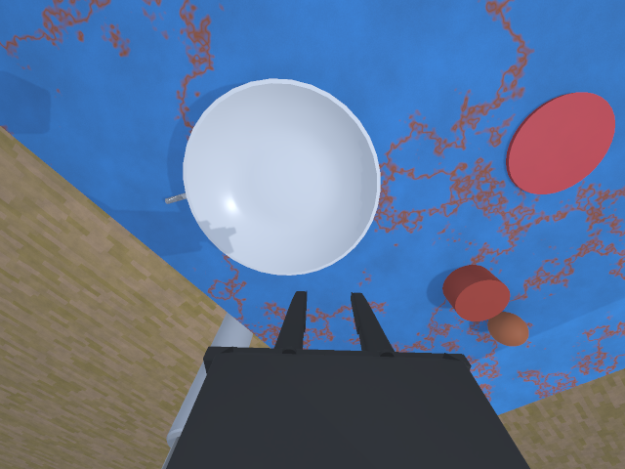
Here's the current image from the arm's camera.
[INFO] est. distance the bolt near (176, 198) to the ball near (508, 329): 40.0 centimeters
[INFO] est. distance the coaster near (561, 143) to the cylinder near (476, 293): 16.3 centimeters
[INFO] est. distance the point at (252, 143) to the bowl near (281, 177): 4.2 centimeters
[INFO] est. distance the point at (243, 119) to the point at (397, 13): 15.0 centimeters
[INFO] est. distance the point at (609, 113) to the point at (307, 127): 26.8 centimeters
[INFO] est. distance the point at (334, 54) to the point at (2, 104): 31.0 centimeters
